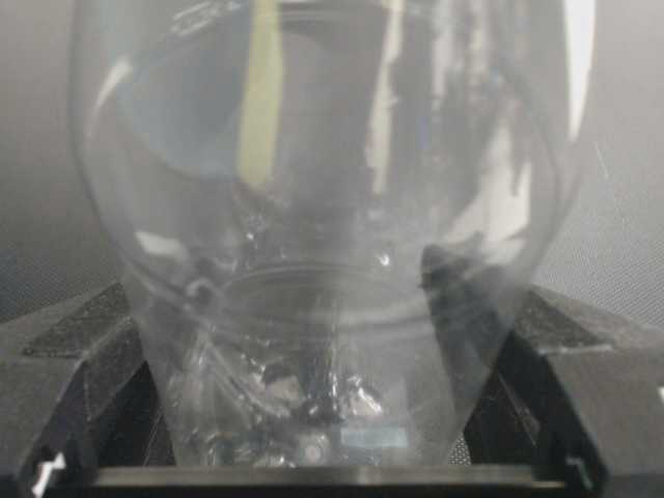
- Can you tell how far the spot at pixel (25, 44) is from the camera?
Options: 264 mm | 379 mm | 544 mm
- 264 mm
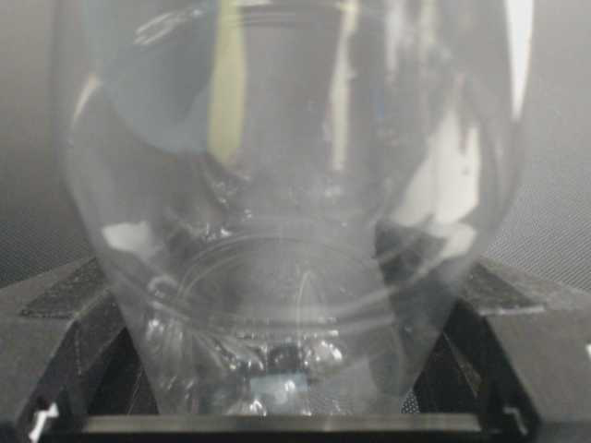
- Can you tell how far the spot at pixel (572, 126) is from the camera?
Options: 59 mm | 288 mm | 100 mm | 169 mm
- 288 mm
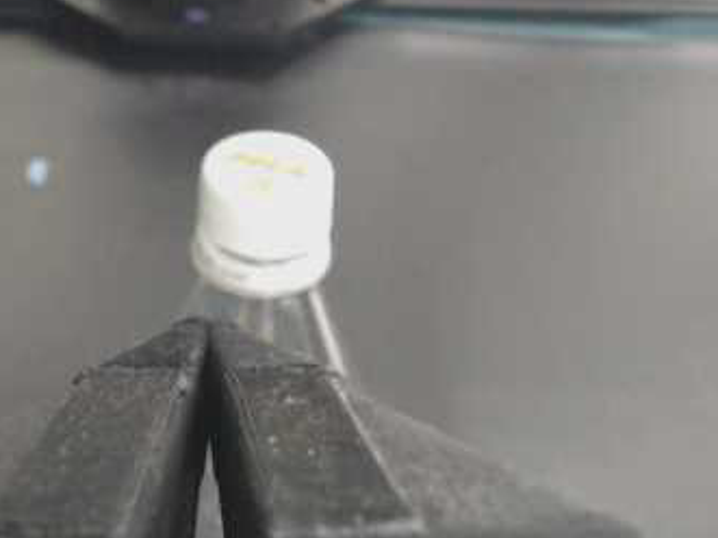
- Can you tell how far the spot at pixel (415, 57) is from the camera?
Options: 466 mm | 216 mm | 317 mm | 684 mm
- 684 mm
